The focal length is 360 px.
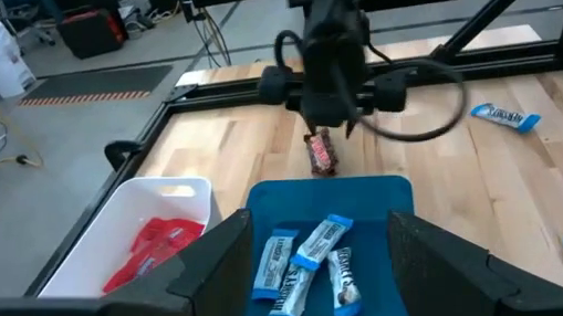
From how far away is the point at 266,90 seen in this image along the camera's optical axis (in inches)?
17.95

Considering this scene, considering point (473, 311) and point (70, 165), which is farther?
point (70, 165)

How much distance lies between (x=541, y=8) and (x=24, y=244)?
3583mm

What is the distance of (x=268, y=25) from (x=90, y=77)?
1761mm

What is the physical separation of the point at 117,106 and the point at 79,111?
38.0 cm

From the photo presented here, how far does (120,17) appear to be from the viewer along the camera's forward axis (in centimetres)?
388.3

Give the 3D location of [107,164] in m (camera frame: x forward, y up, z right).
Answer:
(2.257, -0.039, -1.086)

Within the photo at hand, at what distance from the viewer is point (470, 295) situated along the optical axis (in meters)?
0.064

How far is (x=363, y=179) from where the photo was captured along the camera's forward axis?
1.319 feet

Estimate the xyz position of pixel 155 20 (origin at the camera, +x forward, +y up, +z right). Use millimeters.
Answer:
(4323, 1651, -1510)

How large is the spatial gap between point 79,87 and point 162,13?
1.640m

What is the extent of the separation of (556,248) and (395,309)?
0.180 m

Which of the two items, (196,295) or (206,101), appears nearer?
(196,295)

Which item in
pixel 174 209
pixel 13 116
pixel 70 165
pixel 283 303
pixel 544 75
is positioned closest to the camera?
pixel 283 303

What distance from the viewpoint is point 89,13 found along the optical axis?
362.0cm

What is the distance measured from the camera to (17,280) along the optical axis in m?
1.702

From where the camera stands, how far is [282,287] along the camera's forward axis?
0.383 m

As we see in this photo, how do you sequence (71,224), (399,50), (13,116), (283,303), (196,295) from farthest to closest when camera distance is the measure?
(13,116), (71,224), (399,50), (283,303), (196,295)

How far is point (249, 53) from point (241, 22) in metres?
0.785

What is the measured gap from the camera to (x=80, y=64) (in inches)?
147.77

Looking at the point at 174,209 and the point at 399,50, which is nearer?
the point at 174,209

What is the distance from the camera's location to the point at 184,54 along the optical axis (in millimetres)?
3341

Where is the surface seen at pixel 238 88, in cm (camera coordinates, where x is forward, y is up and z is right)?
(74.0, 14.2, -8.8)
